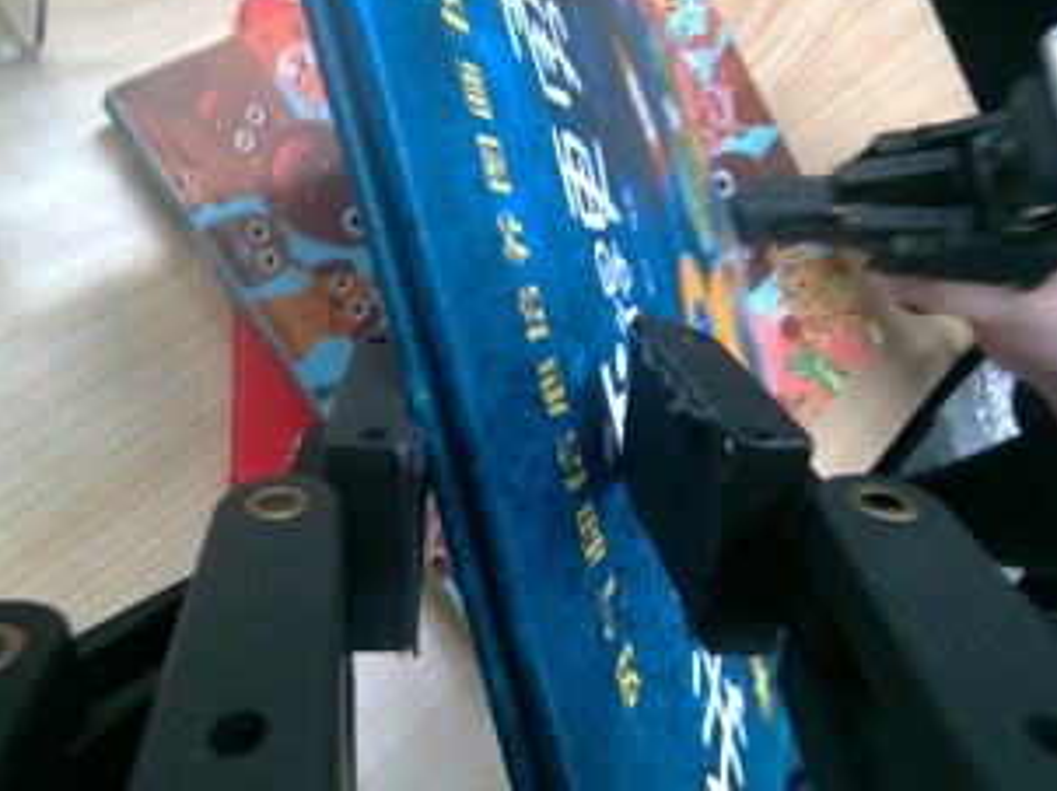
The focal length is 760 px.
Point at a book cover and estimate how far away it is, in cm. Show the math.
Pixel: (222, 117)
Edges: (196, 53), (380, 322)
Apparent size = √((380 - 196)² + (322 - 53)²) = 326 px
Actual size ≈ 10.2 cm
Distance = focal length · actual size / apparent size = 760 · 10.2 / 326 = 23.8 cm
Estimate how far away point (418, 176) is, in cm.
8.5
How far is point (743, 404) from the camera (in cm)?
8.5
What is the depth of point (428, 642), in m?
0.27
